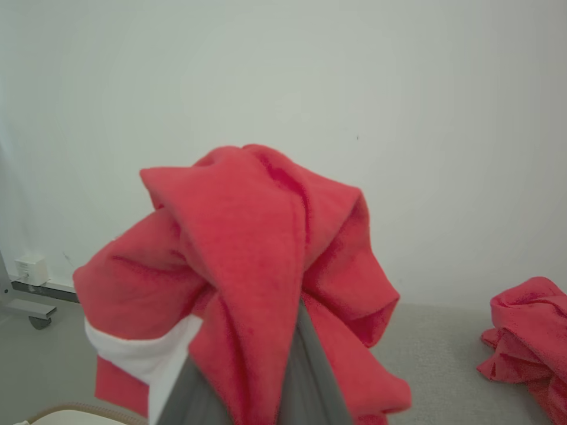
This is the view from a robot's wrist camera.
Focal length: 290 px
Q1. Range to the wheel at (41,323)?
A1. Approx. 802 mm.

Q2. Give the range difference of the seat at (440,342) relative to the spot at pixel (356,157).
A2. Approx. -278 mm.

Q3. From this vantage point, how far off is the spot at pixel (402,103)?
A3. Approx. 624 mm.

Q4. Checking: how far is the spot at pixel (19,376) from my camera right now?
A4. Approx. 644 mm.

